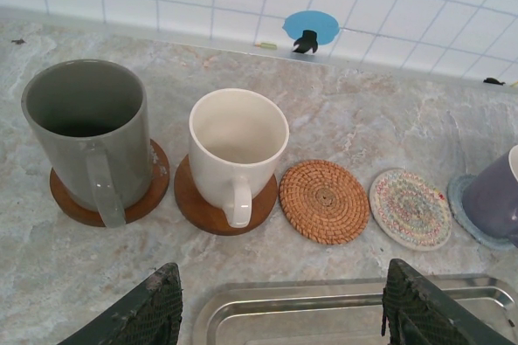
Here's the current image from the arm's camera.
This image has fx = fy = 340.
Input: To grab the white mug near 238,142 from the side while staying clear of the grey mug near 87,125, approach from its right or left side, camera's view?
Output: right
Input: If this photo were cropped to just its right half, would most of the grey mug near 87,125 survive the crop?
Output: no
